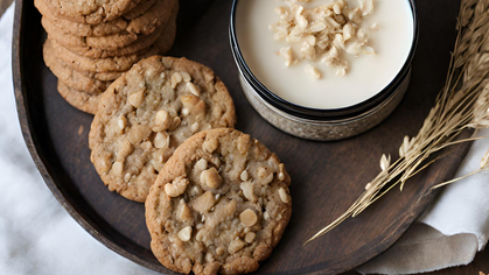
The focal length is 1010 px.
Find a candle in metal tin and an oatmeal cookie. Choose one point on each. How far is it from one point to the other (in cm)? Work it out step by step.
Candle in metal tin: at (323, 36), depth: about 47.1 cm
Oatmeal cookie: at (218, 205), depth: about 49.1 cm
Difference in the image plane: about 9.8 cm
Depth difference = 49.1 - 47.1 = 2.0 cm
Total distance = sqrt(difference in the image plane^2 + depth difference^2) = sqrt(9.8^2 + 2.0^2) = 10.0 cm
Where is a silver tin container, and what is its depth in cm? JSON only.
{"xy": [315, 115], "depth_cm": 46.6}
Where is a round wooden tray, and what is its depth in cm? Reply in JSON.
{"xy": [300, 156], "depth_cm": 51.5}
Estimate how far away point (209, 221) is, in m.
0.49
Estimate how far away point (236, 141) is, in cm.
49.7
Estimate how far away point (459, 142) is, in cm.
50.4
